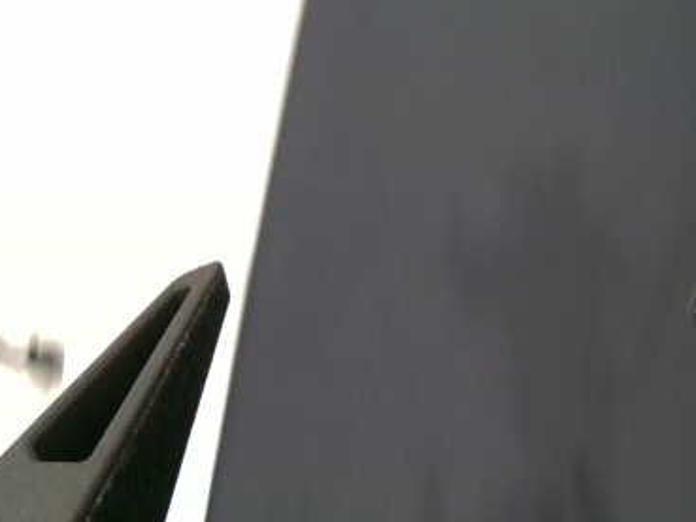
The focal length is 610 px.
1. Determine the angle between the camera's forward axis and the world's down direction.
25 deg.
